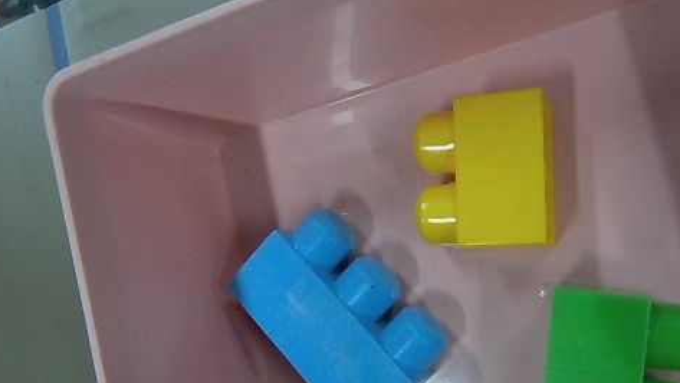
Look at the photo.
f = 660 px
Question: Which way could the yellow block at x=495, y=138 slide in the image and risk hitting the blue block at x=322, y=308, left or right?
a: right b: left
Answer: b

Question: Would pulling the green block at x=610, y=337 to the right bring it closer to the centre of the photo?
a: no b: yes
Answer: a

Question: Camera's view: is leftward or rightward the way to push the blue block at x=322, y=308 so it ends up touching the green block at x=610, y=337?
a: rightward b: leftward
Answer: a

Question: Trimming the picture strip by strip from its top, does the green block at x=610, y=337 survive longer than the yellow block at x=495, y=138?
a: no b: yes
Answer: b

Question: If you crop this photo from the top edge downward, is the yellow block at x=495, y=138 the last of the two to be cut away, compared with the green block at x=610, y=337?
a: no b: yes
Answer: a

